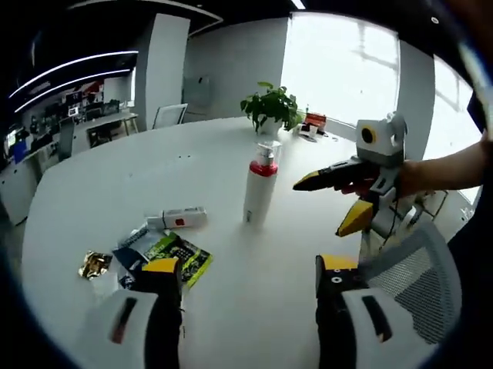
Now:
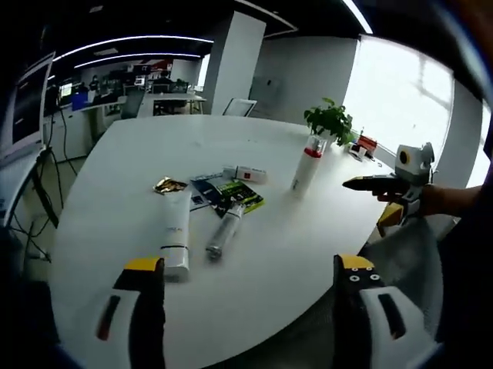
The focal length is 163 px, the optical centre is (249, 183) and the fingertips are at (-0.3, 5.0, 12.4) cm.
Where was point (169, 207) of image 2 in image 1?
[97, 304]
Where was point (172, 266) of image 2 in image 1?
out of view
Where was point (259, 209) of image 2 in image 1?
[208, 271]
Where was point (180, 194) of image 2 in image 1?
[106, 277]
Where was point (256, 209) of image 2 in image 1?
[204, 273]
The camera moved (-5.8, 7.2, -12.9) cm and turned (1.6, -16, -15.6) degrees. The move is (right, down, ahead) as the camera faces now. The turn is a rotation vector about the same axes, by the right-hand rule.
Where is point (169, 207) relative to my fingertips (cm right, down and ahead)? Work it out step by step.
Same point in image 1: (97, 304)
Lens distortion: too large to triangulate
Depth by eye ≈ 27.1 cm
Right of the camera ≈ -14.6 cm
Down from the camera ≈ 4.4 cm
Offset = (right, down, depth) - fingertips = (-14.6, 4.4, 27.1) - (-0.3, 5.0, 12.4) = (-14.3, -0.6, 14.7) cm
Between the fingers? no
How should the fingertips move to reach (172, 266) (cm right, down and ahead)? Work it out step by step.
Same point in image 1: out of view, so can't triangulate
Depth by eye ≈ 17.6 cm
Right of the camera ≈ -10.0 cm
Down from the camera ≈ 10.8 cm
Offset = (right, down, depth) - fingertips = (-10.0, 10.8, 17.6) - (-0.3, 5.0, 12.4) = (-9.7, 5.8, 5.2) cm
Between the fingers? no
